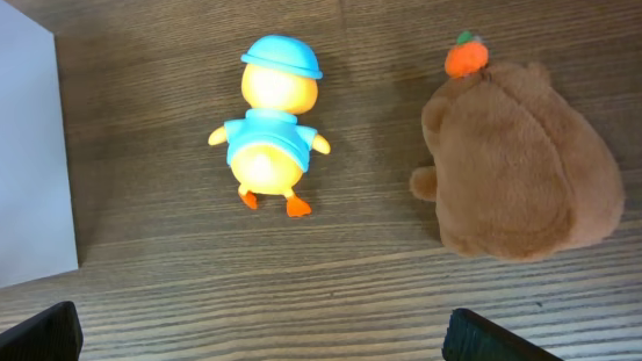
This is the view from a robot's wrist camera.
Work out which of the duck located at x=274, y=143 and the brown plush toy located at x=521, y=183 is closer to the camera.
the brown plush toy
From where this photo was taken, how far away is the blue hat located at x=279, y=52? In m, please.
0.234 m
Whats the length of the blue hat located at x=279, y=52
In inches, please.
1.7 in
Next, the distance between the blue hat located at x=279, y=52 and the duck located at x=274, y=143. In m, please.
0.058 m
